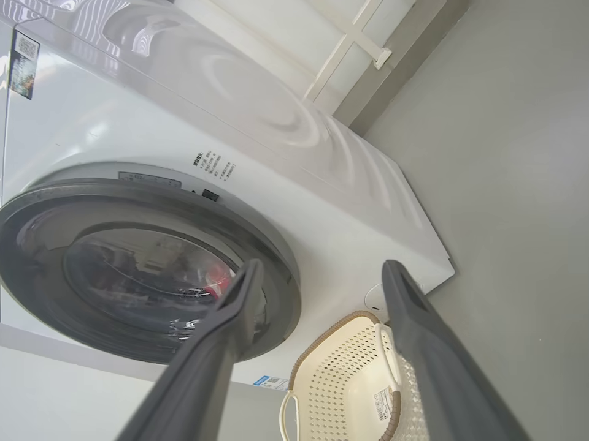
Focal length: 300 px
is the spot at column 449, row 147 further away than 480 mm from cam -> yes
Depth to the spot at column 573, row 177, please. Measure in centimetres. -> That's 42.8 cm.
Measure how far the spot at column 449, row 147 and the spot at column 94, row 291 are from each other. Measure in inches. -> Just about 31.8 in.
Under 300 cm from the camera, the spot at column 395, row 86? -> yes
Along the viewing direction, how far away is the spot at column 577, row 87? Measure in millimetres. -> Somewhere near 488 mm.
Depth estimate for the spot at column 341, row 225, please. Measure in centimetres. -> It's roughly 43.5 cm from the lens.
